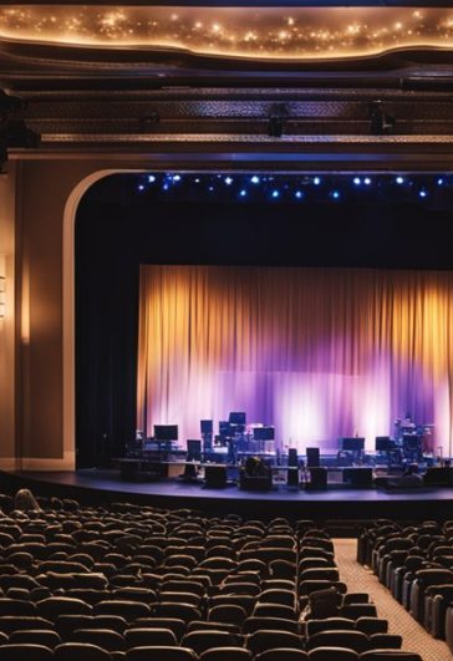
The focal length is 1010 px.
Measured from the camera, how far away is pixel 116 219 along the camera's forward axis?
73.8 ft

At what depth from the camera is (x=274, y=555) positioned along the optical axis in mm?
11121

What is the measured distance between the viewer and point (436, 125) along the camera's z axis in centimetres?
1814

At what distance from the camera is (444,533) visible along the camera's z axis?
13612 millimetres

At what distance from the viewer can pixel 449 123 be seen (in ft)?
59.4

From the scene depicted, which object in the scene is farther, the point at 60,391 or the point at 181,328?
the point at 181,328

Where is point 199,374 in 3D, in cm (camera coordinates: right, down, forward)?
(-66, 109, 2501)

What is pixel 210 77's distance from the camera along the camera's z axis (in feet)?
54.9

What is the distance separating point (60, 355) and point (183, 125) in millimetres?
5069

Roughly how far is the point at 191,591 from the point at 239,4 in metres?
7.47

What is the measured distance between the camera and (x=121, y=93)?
705 inches

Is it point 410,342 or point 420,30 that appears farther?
point 410,342

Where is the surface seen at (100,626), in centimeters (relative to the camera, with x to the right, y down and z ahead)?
(-87, 205, 690)

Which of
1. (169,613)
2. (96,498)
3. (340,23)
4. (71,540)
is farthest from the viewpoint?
(96,498)

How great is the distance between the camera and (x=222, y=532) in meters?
13.0

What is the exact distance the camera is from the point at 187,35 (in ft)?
50.7

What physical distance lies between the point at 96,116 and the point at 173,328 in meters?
7.46

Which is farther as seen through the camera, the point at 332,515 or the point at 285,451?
the point at 285,451

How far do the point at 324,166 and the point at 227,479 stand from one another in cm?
625

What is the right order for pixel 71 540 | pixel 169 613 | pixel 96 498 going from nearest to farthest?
pixel 169 613
pixel 71 540
pixel 96 498

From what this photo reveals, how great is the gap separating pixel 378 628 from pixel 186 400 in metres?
17.6

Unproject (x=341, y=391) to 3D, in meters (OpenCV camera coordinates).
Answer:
(2.88, 1.53, 25.10)

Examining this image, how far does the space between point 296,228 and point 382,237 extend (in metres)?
1.89
